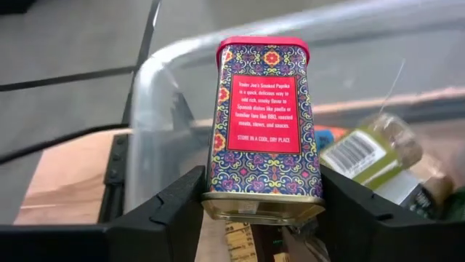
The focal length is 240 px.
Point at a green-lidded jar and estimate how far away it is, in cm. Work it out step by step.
Position in the image: (378, 150)
Edges: (354, 128), (388, 179)
Apparent size = √((388 - 354)² + (179 - 128)²) = 61 px
Actual size ≈ 3.7 cm
Depth = focal length · actual size / apparent size = 240 · 3.7 / 61 = 14.6 cm
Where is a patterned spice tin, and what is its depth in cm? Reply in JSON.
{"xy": [265, 190], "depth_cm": 8.3}
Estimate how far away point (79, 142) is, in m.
0.311
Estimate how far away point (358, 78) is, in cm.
19.4
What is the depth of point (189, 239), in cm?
7.9
